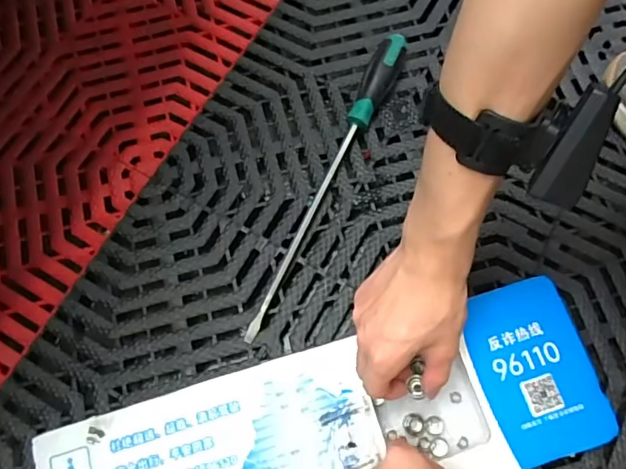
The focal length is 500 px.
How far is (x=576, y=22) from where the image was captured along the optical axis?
23.6 centimetres

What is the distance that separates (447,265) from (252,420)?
221 millimetres

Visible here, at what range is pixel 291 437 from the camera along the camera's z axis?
430 mm

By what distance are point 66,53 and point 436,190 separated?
494 millimetres

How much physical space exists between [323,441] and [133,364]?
0.638 ft

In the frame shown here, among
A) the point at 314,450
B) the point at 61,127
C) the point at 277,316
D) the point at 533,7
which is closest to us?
the point at 533,7

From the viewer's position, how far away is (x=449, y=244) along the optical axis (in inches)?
12.90

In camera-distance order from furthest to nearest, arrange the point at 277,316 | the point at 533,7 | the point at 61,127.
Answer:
the point at 61,127
the point at 277,316
the point at 533,7

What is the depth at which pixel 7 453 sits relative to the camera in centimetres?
45.7

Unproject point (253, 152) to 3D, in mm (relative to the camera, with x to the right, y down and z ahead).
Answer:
(-66, -91, 554)

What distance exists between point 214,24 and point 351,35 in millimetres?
165

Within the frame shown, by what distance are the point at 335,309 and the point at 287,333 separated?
0.052 meters

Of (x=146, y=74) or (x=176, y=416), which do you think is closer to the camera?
(x=176, y=416)

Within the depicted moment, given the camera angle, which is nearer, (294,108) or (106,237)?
(106,237)

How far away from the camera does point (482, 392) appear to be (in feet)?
1.465

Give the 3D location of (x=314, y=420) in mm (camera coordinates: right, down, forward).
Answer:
(1, 160, 433)

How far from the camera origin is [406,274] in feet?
1.179

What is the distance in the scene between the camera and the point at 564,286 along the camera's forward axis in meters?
0.504

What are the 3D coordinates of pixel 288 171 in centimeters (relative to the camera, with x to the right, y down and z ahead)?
(-2.6, -6.9, 54.9)

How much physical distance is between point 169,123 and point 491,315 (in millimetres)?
394

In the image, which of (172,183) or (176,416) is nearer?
(176,416)

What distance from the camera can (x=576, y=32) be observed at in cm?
23.9

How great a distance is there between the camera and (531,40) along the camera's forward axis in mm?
242
